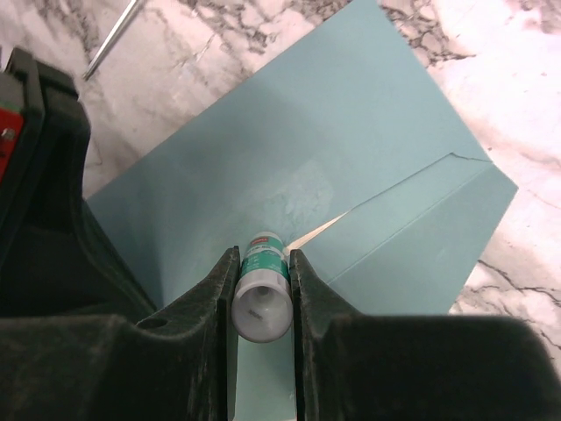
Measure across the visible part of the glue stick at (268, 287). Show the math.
Actual size ≈ 1.7 cm
Edges: (236, 287), (289, 287)
Size in the image = 289 - 236 = 53 px
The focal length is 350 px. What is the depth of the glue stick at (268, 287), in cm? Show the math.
Depth = focal length · actual size / size in the image = 350 · 1.7 / 53 = 11.2 cm
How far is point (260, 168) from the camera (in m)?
0.179
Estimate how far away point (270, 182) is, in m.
0.179
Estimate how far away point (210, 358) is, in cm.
7.9
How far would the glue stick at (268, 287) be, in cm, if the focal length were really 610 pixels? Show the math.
Depth = focal length · actual size / size in the image = 610 · 1.7 / 53 = 19.6 cm
